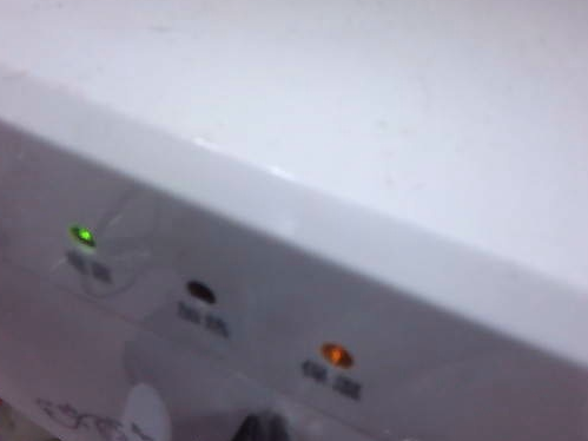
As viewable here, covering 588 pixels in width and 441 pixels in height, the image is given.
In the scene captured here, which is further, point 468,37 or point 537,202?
point 468,37

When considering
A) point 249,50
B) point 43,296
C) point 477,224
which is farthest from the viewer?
point 43,296

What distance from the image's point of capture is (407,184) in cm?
7.1

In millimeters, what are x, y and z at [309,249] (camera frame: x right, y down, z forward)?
(2, 4, 69)

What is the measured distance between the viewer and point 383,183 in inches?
2.80

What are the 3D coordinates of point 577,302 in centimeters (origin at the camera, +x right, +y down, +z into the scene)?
(3.2, 0.9, 6.0)

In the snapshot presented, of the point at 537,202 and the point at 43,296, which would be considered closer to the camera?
the point at 537,202

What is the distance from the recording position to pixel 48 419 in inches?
7.11

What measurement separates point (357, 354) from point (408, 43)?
56 millimetres

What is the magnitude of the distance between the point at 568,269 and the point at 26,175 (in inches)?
3.27

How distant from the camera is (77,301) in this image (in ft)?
0.370

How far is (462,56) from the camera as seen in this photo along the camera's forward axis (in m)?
0.094

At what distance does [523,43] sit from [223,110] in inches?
2.27

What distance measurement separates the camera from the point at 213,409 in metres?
0.113

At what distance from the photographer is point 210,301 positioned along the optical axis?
0.087 metres

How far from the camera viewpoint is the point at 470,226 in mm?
66

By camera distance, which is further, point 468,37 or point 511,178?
point 468,37

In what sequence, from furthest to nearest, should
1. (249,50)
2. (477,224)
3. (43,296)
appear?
(43,296), (249,50), (477,224)

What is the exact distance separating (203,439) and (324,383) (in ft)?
0.174

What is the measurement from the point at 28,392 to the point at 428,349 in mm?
149

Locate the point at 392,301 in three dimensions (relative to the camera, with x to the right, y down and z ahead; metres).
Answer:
(0.012, 0.010, 0.067)

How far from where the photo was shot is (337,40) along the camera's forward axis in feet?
0.315

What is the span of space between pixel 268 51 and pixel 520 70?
0.044 meters
